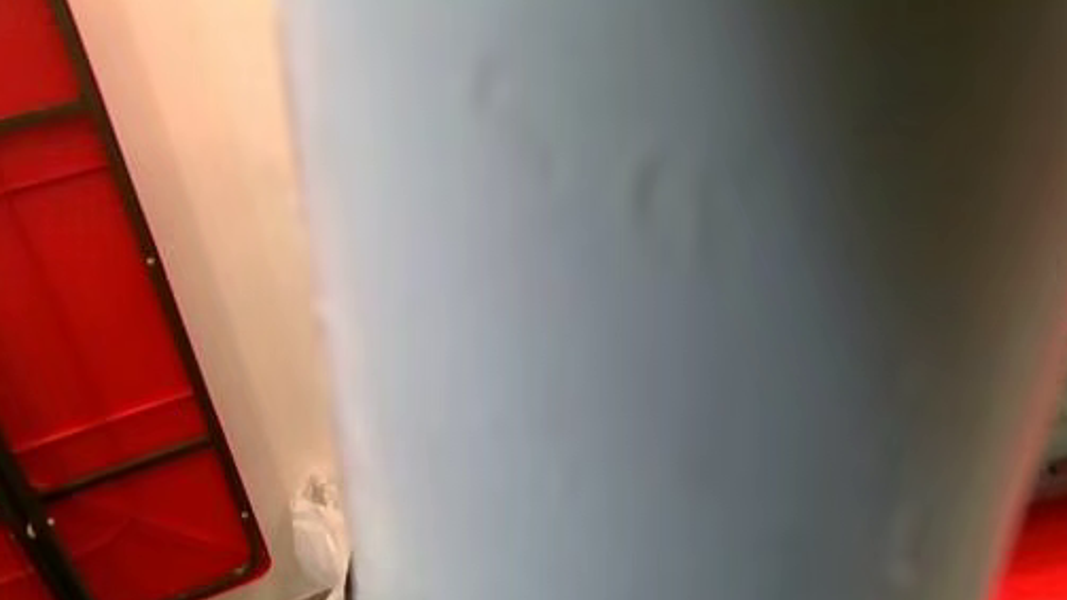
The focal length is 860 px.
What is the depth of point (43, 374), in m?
0.884
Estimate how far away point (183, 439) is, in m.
0.958
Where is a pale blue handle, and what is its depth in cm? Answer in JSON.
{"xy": [616, 384], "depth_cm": 4.5}
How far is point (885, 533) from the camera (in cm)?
4.9
